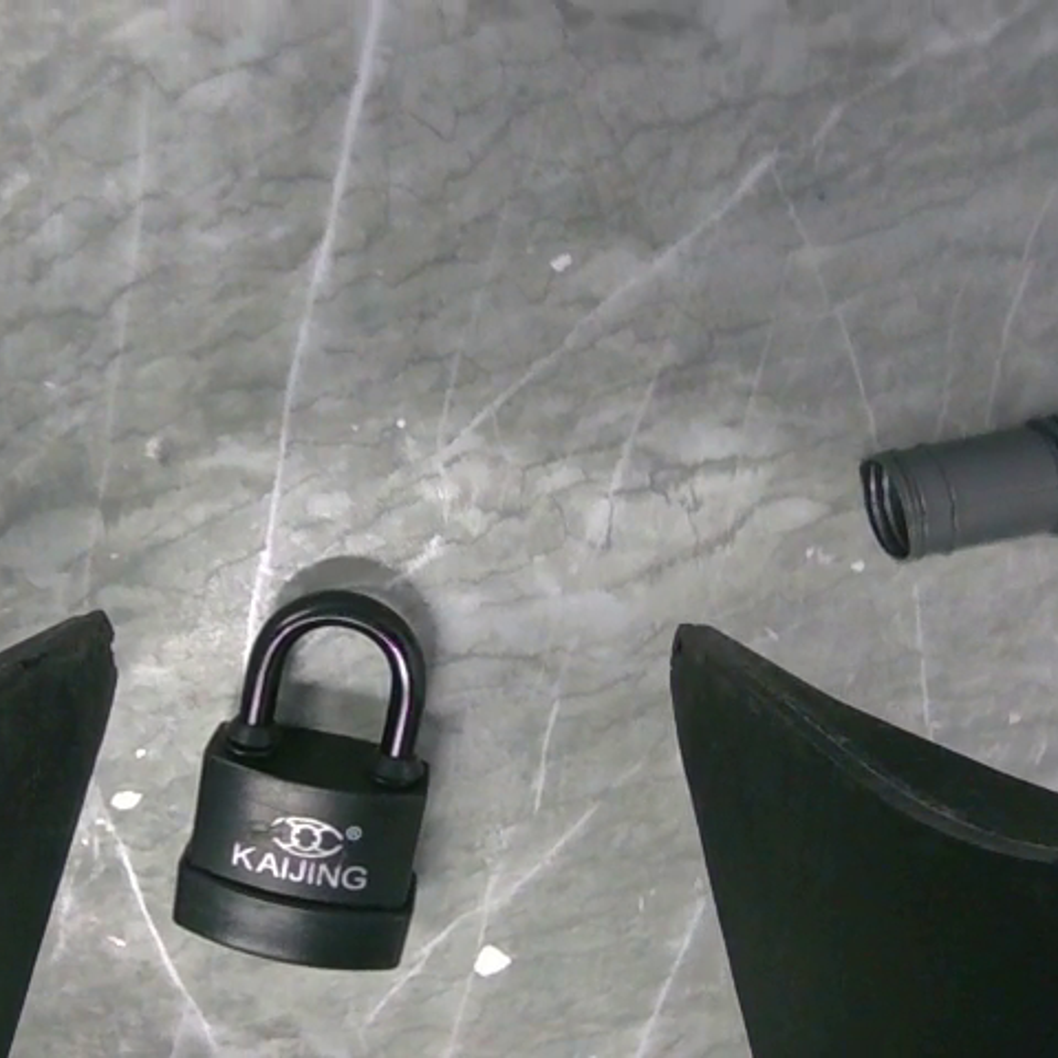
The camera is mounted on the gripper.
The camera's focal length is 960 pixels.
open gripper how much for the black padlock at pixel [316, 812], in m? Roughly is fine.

roughly 0.05 meters

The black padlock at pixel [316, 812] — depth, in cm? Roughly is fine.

roughly 22 centimeters

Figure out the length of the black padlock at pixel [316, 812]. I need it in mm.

roughly 88 millimeters

